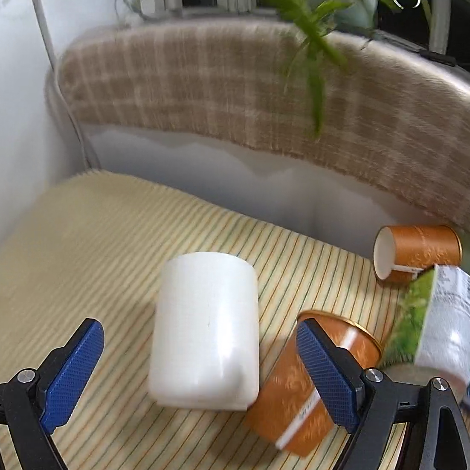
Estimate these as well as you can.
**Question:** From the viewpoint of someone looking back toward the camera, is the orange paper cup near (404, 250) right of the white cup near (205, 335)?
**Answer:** no

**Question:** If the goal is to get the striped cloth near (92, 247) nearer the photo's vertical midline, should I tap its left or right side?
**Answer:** left

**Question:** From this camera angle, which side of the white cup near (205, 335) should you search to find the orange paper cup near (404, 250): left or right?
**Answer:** right

